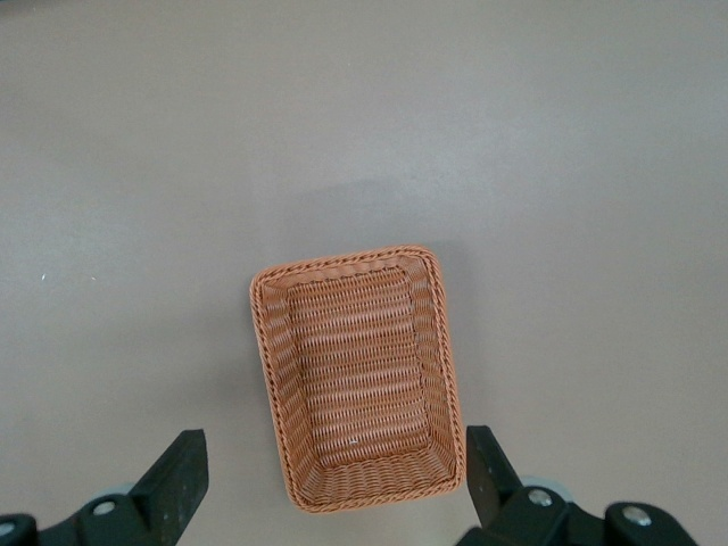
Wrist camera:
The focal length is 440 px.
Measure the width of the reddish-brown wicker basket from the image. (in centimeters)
Roughly 24.1 centimetres

